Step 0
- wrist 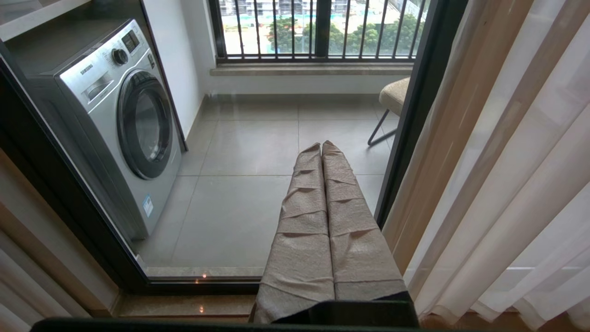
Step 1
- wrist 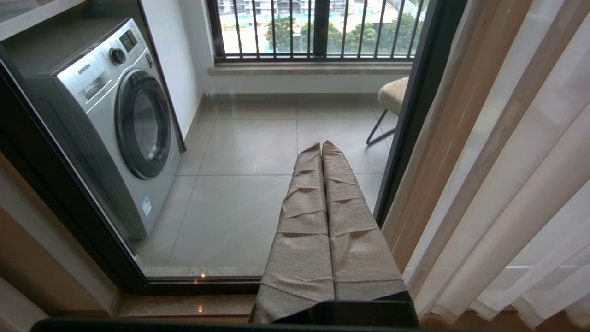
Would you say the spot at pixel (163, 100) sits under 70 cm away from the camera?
no
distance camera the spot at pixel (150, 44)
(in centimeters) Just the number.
116.9
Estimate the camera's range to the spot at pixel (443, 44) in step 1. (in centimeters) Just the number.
49.2
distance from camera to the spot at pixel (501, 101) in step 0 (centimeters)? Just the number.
37.3
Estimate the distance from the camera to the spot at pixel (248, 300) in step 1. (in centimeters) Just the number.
109.9
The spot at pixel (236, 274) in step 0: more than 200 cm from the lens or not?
no
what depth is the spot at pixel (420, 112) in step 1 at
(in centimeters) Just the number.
57.2
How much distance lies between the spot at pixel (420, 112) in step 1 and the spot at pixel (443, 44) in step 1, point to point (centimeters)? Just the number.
12.8
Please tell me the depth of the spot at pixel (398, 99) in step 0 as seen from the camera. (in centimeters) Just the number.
136.2
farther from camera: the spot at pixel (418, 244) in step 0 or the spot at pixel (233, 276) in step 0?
spot at pixel (233, 276) in step 0
